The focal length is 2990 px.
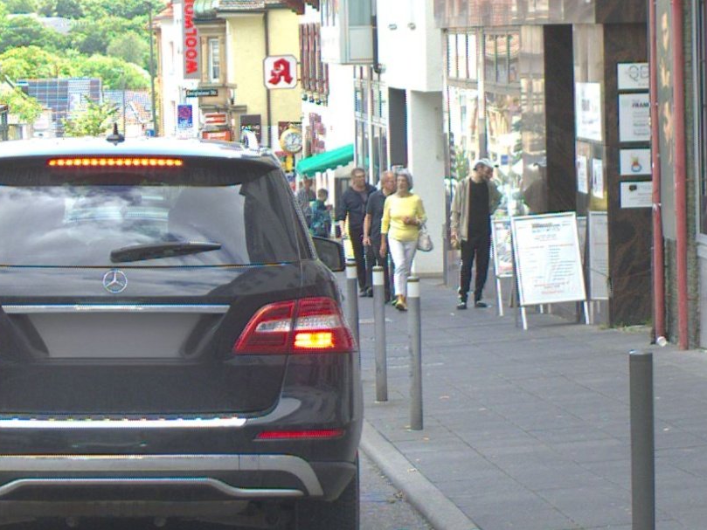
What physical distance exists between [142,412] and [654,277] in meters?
17.4

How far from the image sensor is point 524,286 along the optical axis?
32.1 meters

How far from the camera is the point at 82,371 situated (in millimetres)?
10906

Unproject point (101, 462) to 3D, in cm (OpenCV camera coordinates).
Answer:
(-91, 71, 1080)

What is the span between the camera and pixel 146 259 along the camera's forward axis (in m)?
11.0

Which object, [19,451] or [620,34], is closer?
[19,451]

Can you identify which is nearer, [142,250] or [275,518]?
[142,250]

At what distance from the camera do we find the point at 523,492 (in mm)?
14823

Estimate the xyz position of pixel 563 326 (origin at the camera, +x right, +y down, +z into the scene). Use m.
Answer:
(2.04, 0.59, 29.42)

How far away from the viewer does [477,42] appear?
1592 inches

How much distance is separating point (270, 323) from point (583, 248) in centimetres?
1836

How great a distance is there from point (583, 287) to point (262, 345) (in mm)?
18442

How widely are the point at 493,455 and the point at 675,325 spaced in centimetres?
1130

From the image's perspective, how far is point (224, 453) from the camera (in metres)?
10.8

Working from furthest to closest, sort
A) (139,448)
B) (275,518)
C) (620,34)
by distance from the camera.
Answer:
(620,34), (275,518), (139,448)

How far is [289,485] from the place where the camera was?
10.9 metres

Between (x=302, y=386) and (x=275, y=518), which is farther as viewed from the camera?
(x=275, y=518)

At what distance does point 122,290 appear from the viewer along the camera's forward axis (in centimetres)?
1093

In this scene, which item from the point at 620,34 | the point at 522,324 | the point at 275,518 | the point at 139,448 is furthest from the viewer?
the point at 522,324

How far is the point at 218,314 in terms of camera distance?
10913 millimetres

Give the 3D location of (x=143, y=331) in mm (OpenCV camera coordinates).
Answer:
(-766, 241, 10952)

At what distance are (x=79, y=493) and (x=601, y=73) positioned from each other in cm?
1892

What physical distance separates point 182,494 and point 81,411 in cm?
48
